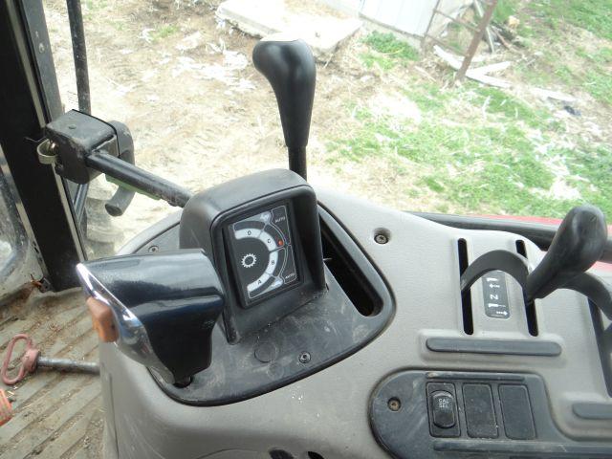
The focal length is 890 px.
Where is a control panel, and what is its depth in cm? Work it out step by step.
Position in the image: (259, 246)
Edges: (244, 177), (274, 320)
Size in pixels = √((274 − 244)² + (320 − 177)²) = 146 px
True size ≈ 10.5 cm
Distance = focal length × true size / size in pixels = 890 × 10.5 / 146 = 64.0 cm
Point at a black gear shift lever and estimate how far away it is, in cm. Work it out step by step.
Position in the image: (556, 261)
Edges: (460, 282), (601, 251)
Size in pixels = √((601 − 460)² + (282 − 251)²) = 144 px
True size ≈ 9.6 cm
Distance = focal length × true size / size in pixels = 890 × 9.6 / 144 = 59.3 cm
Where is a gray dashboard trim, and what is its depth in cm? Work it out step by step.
Position in the image: (493, 346)
Edges: (426, 343), (560, 349)
Size in pixels = √((560 − 426)² + (349 − 343)²) = 134 px
True size ≈ 9.6 cm
Distance = focal length × true size / size in pixels = 890 × 9.6 / 134 = 63.8 cm
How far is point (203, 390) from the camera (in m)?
0.62
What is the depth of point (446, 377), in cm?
62.6
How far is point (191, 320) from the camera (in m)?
0.55
